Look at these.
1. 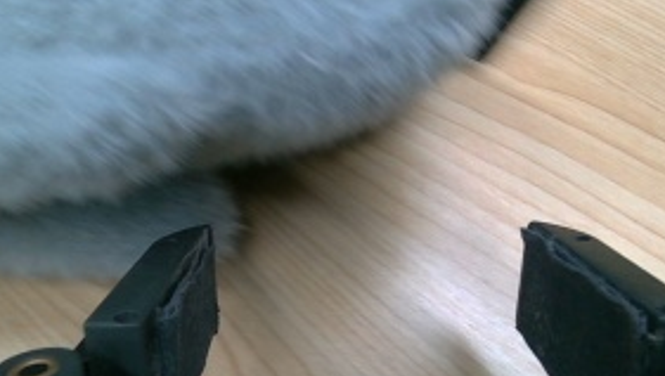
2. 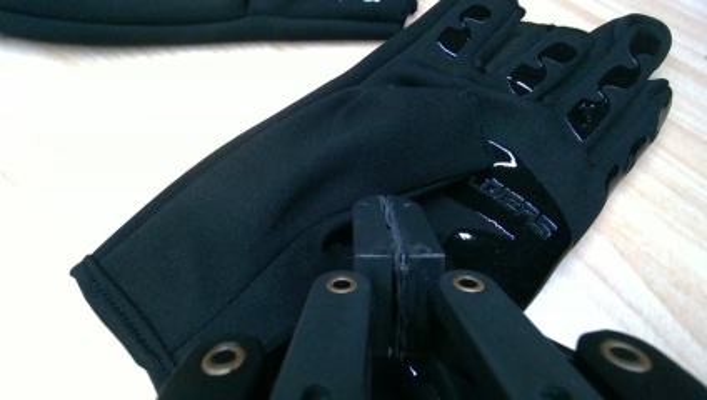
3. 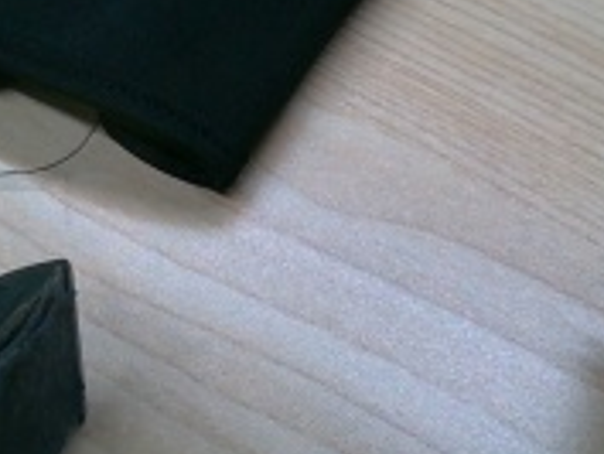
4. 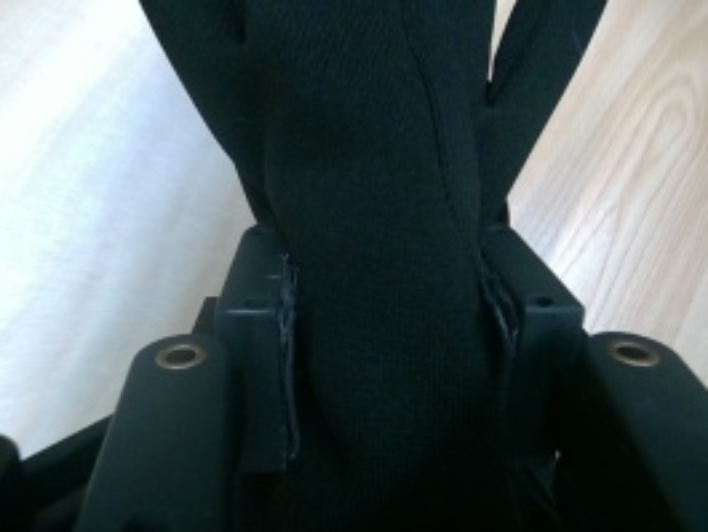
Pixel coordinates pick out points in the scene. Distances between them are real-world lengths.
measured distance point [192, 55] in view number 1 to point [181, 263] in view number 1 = 4 cm
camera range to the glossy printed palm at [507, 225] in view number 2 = 10 cm
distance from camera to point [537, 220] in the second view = 10 cm
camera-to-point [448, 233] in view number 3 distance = 12 cm
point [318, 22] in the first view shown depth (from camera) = 10 cm
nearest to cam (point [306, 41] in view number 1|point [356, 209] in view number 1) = Point [306, 41] in view number 1
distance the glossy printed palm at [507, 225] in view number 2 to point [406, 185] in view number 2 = 3 cm
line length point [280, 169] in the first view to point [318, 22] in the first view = 5 cm
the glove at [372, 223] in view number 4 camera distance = 9 cm
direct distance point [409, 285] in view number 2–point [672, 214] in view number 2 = 12 cm
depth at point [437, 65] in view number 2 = 14 cm
